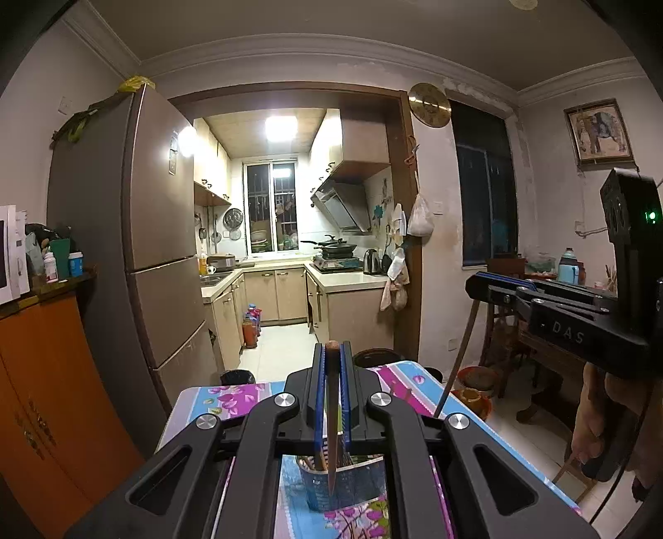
**Question:** What distance is the holder at (344, 481) from the camera at?
**Answer:** About 0.9 ft

**Question:** Tell me the distance from the viewpoint to the floral tabletop at (232, 398).
**Answer:** About 2.1 ft

**Question:** depth of the spot at (237, 123)
**Answer:** About 6.8 ft

**Question:** So how far away from us is the spot at (371, 324) in this picture?
**Answer:** About 6.1 ft

